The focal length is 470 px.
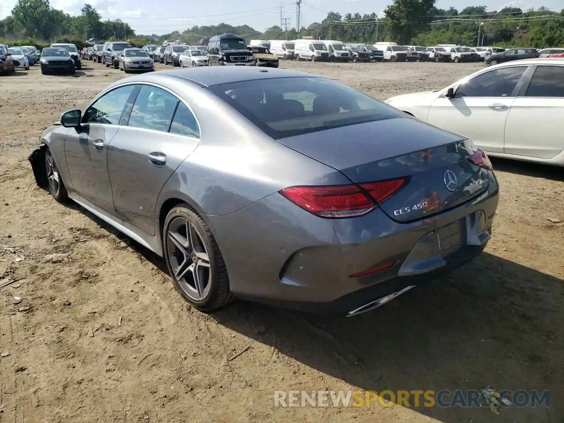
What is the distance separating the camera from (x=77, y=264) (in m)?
3.99

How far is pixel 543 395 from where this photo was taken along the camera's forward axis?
2449 millimetres

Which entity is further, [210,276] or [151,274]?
[151,274]

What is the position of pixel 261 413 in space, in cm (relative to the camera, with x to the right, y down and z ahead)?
(-11, 104, 240)

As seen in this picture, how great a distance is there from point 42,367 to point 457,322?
8.46ft

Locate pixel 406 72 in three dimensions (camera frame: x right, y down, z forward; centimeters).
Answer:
(804, -897, 3014)

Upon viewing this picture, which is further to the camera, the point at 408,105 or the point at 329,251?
the point at 408,105

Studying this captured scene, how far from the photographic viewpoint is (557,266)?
12.5 feet

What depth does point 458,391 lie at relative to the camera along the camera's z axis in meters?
2.50

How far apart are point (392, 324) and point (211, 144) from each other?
1.66 m

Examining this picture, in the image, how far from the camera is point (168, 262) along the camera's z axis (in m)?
3.42

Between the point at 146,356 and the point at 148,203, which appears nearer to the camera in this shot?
the point at 146,356

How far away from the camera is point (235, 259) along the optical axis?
272 centimetres

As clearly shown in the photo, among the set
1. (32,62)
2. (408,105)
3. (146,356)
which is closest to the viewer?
(146,356)

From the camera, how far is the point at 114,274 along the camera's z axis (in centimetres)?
381

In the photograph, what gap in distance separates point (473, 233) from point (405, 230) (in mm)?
686

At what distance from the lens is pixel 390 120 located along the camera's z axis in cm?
322

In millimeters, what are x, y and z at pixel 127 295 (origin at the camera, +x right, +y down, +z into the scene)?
(-1156, 628, 3508)

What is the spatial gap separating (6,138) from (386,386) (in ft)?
30.5

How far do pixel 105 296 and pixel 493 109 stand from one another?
218 inches

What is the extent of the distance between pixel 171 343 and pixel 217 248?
688 mm

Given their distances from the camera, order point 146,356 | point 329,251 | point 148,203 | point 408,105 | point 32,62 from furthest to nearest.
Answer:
point 32,62 > point 408,105 > point 148,203 > point 146,356 > point 329,251

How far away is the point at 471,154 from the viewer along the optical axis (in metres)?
2.95
